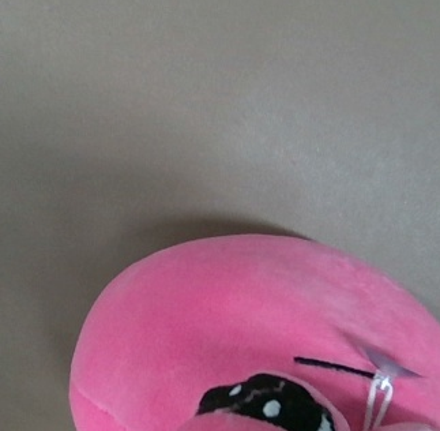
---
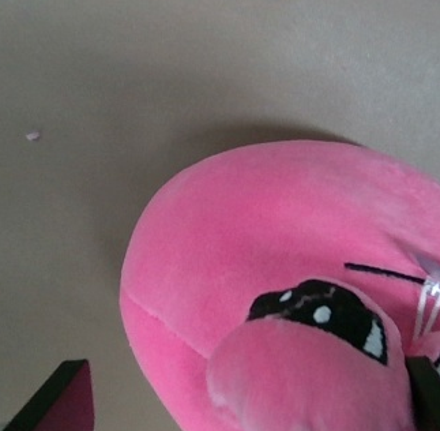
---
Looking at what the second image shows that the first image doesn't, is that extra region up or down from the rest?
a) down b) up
a
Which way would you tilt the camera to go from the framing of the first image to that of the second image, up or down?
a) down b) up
a
